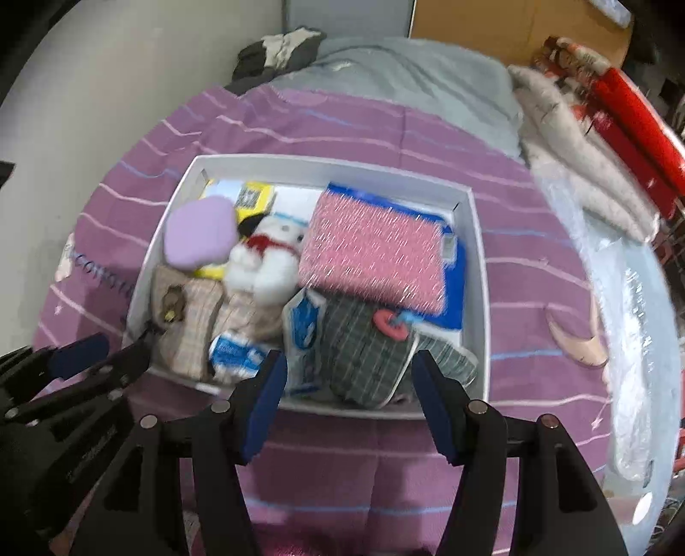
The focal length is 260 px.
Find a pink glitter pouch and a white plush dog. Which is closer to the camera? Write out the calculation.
Pink glitter pouch: at (369, 248), depth ≈ 17.6 cm
White plush dog: at (262, 265), depth ≈ 15.5 cm
Compare the depths: 15.5 < 17.6
Answer: white plush dog
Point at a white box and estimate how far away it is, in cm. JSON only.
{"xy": [448, 199], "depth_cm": 23.0}
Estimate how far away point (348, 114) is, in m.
0.28
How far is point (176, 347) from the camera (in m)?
0.14
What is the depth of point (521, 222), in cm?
22.4
